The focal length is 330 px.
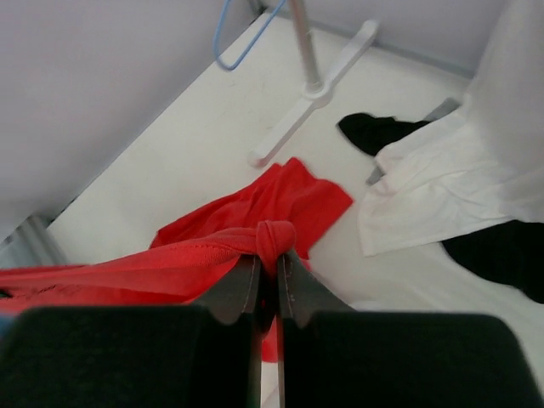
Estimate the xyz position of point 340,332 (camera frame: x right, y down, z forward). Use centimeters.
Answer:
(0.7, 1.2, 3.3)

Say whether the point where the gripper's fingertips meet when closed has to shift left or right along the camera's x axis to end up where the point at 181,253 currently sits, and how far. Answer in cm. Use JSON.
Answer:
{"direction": "left", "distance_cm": 4.2}

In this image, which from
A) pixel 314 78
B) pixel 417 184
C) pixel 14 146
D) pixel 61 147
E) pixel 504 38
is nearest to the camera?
pixel 504 38

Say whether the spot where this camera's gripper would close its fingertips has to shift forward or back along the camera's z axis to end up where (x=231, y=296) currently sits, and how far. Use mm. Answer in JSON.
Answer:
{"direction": "back", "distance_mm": 65}

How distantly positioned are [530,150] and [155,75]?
721mm

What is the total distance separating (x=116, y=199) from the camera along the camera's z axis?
26.54 inches

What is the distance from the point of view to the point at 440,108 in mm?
531

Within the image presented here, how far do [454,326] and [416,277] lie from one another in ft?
1.49

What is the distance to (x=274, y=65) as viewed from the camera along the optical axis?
70.9cm

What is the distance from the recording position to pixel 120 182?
0.69 m

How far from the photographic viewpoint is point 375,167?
53.2 cm

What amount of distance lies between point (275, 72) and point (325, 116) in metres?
0.17

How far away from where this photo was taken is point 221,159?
2.087 ft

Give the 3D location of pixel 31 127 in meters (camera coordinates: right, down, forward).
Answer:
(-0.469, -0.156, 0.638)

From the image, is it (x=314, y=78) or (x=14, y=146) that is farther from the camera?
(x=14, y=146)

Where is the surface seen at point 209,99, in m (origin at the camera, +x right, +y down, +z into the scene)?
(-0.139, -0.239, 0.724)

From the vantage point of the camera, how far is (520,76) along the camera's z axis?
0.35 meters

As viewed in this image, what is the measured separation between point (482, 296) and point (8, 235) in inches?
35.36

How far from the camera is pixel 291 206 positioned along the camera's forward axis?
506mm

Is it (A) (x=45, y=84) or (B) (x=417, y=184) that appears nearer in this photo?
(B) (x=417, y=184)

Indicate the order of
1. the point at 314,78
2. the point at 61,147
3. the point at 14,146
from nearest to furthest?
the point at 314,78 → the point at 14,146 → the point at 61,147

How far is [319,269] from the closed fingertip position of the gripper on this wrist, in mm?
352

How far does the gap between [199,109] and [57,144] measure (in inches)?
11.95

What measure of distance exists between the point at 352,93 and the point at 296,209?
264 mm

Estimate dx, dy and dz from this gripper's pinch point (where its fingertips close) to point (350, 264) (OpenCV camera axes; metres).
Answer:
(0.113, 0.064, 0.327)

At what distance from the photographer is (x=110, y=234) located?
25.07 inches

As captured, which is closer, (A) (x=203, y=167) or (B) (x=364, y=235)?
(B) (x=364, y=235)
